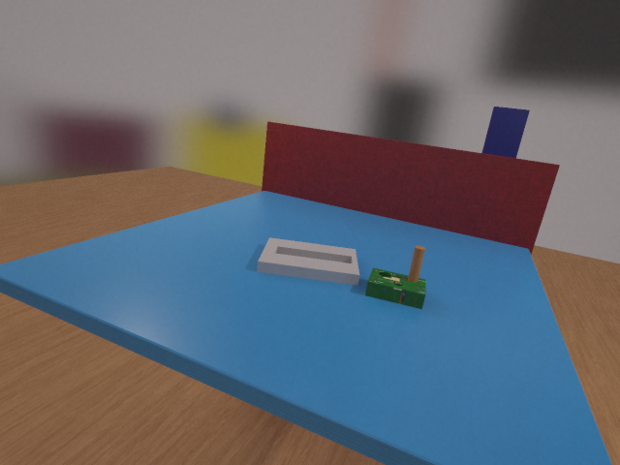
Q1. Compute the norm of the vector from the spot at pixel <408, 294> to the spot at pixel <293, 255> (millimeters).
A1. 267 millimeters

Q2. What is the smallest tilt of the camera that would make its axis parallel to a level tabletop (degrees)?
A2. 18 deg

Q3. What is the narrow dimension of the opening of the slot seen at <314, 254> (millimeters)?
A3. 42 millimeters

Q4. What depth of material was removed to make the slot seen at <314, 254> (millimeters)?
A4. 15 millimeters

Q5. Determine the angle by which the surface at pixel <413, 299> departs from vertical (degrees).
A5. 0 deg

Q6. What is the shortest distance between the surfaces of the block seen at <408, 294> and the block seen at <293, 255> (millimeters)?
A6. 20 millimeters

